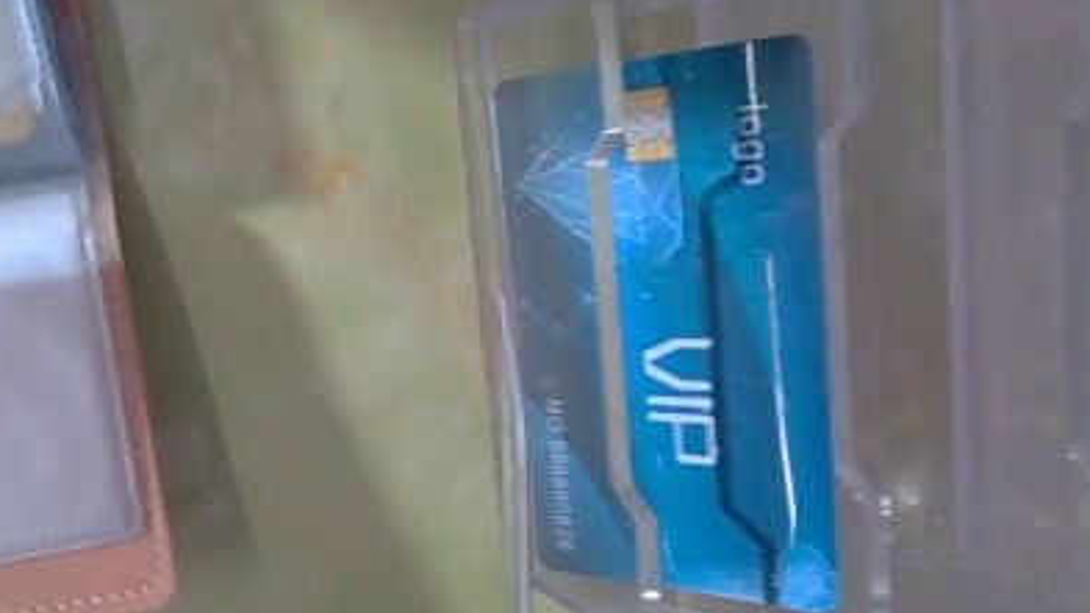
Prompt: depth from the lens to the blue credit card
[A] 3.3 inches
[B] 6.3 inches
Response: B

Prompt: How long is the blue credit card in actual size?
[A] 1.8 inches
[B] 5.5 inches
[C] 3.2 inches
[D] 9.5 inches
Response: C

